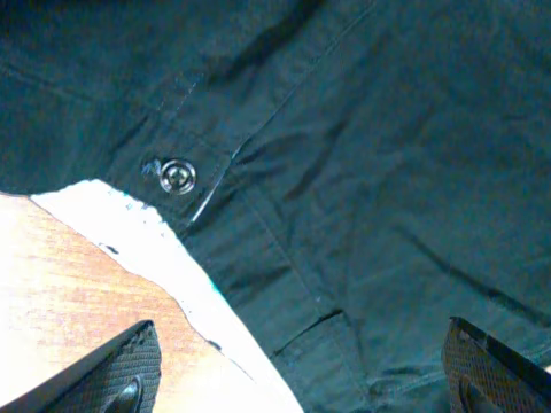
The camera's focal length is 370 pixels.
the surface at (504, 48) → the surface at (289, 355) length (meters)	0.215
the surface at (167, 230) to the surface at (339, 63) dist (meters)	0.118
the surface at (167, 230) z-depth (meters)	0.188
viewer distance to the surface at (504, 48) (meters)	0.196
Distance (the surface at (255, 234), the surface at (162, 23)) (meters)	0.106
the surface at (162, 23) camera range (meters)	0.163
the surface at (339, 63) observed depth (meters)	0.181
